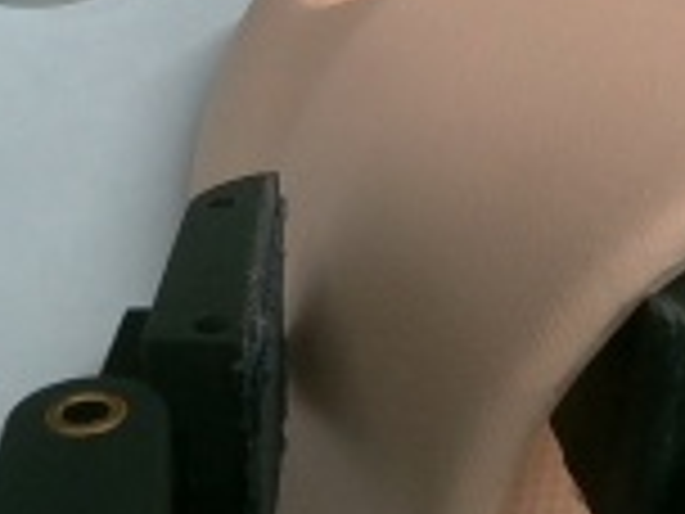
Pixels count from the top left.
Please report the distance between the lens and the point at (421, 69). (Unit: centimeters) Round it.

10 centimeters

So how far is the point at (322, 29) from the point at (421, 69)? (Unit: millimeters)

34 millimeters

